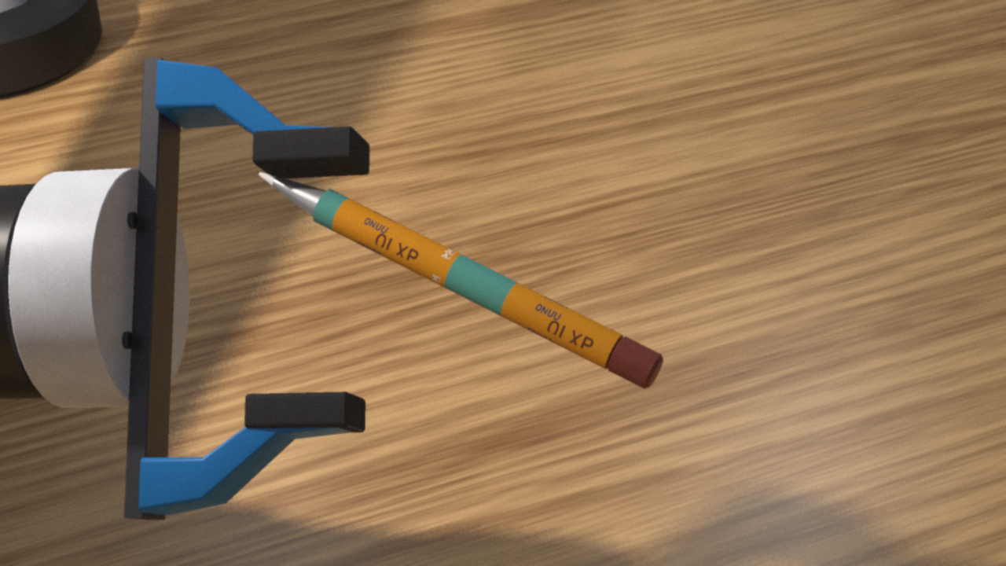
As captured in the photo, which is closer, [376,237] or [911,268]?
[376,237]

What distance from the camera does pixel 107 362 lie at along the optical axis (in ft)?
1.38

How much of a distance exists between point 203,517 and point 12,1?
0.35 meters

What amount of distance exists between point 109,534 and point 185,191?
21.5 centimetres

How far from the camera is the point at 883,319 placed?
0.63 meters

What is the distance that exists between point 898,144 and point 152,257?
0.42 meters

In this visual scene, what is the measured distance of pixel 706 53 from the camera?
0.81m

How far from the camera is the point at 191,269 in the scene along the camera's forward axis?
0.66 meters

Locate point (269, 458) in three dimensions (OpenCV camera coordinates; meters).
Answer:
(-0.065, 0.049, 0.435)

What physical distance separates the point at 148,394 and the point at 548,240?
27.5cm

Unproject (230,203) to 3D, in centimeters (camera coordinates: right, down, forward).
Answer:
(-12.3, -3.6, 70.2)

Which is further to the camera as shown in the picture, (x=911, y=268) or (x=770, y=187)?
(x=770, y=187)

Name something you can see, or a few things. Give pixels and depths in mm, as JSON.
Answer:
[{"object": "pen", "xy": [475, 282], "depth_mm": 423}]

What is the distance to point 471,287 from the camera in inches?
16.67

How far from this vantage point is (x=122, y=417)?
1.928 ft

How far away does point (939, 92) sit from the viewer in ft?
2.54

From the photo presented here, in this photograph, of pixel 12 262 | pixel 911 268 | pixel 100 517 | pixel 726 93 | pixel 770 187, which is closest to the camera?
pixel 12 262

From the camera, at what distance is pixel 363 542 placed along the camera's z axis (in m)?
0.54
